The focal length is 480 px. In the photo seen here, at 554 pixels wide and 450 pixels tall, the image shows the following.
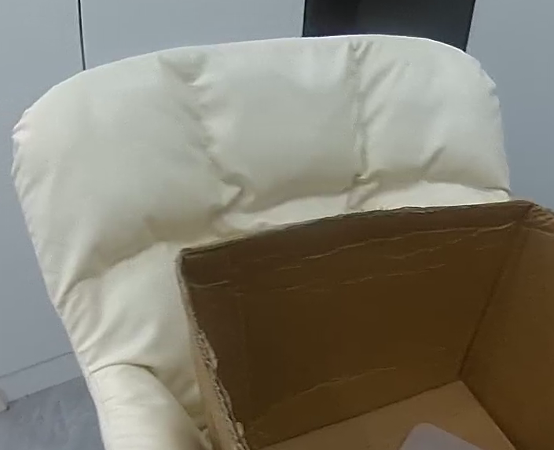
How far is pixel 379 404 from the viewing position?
0.421 metres

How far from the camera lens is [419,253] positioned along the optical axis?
0.340 metres

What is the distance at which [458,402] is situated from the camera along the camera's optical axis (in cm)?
42.9

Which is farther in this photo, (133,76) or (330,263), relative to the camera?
(133,76)

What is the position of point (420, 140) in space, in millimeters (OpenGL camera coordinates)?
(148, 96, -501)

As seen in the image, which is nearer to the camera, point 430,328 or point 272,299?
point 272,299

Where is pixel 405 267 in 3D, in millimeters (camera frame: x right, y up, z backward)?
(93, -30, -345)

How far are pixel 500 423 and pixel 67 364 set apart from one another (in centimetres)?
91.1

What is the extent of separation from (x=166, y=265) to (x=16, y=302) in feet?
2.116

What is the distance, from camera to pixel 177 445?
29.5 cm

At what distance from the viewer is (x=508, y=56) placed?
3.291 feet

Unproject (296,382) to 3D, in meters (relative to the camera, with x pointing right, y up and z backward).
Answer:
(0.015, -0.126, -0.373)

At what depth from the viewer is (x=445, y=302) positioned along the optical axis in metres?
0.382

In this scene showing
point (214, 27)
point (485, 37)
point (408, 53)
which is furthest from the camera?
point (485, 37)

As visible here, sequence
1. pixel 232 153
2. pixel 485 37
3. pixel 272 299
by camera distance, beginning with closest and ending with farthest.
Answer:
1. pixel 272 299
2. pixel 232 153
3. pixel 485 37

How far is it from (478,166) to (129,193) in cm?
36.2

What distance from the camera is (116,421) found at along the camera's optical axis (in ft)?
1.002

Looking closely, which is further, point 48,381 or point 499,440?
point 48,381

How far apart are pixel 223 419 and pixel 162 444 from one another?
133 mm

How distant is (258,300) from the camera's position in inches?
12.17

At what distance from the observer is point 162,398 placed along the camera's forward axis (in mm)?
335

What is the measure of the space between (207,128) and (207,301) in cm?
20.8

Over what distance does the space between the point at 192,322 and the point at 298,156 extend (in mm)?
285
